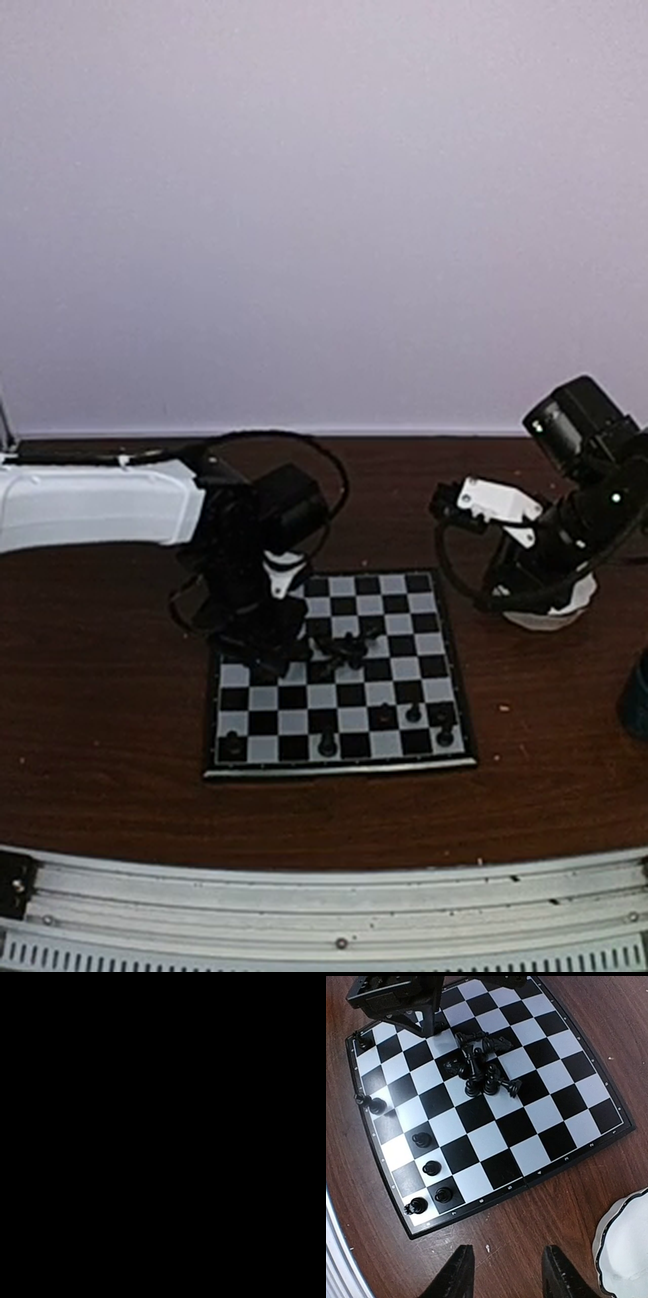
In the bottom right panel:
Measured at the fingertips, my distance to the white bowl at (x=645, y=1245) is 23.3 cm.
